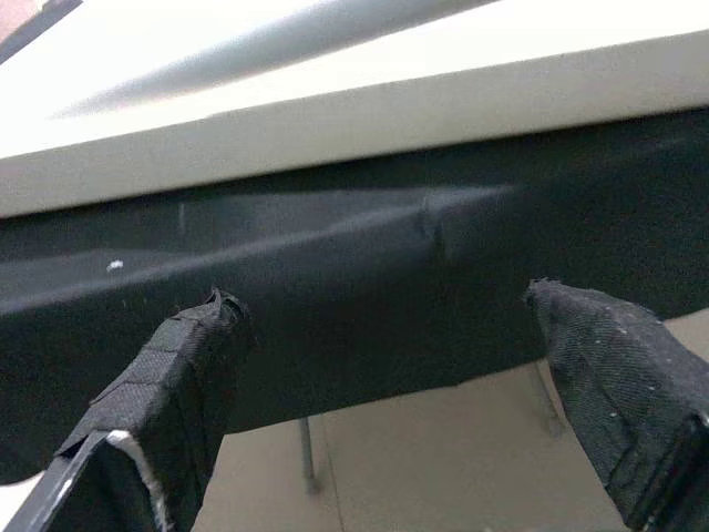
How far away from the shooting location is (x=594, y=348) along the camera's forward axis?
78 millimetres

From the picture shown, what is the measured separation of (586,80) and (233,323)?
0.158m

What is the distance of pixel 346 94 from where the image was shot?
179 millimetres

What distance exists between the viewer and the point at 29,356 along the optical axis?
17.7 cm

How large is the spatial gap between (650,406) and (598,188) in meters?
0.123

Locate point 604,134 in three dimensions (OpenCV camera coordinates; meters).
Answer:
(0.098, -0.052, 0.178)

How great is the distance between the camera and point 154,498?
66 mm

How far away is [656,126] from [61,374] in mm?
254

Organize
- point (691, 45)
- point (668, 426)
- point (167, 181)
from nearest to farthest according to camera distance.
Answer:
point (668, 426)
point (691, 45)
point (167, 181)

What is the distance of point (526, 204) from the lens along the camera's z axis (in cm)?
16.6

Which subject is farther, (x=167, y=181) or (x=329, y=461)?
(x=329, y=461)

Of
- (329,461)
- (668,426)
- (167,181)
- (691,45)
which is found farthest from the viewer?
(329,461)

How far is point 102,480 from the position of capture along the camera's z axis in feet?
0.194

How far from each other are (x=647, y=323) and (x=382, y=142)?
13.6 centimetres

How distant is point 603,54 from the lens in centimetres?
16.4

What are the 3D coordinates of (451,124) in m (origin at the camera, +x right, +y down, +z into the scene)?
(0.038, -0.057, 0.183)

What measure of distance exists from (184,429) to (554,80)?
0.562 feet

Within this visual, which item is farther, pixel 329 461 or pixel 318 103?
pixel 329 461

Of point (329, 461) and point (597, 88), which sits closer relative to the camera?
point (597, 88)

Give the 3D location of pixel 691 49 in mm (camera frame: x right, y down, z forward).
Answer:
(119, -77, 160)

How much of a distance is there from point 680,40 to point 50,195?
26.5cm

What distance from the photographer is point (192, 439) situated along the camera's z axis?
73mm

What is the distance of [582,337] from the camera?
0.270 feet
